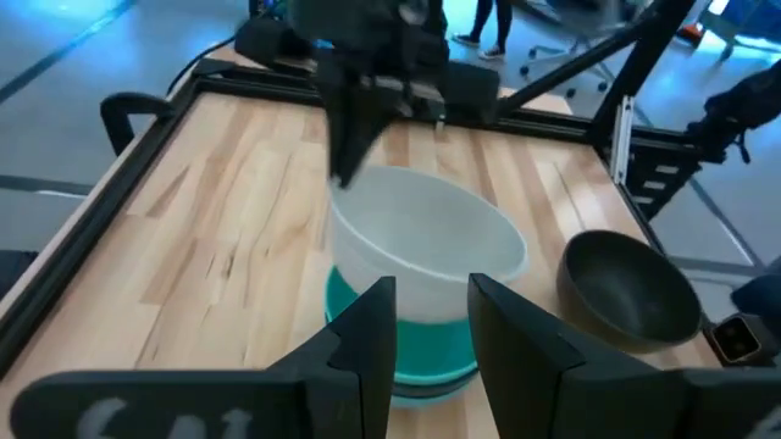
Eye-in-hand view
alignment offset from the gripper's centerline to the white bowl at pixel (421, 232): right 1.2 centimeters, down 6.8 centimeters
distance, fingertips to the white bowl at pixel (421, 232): 23.2 centimeters
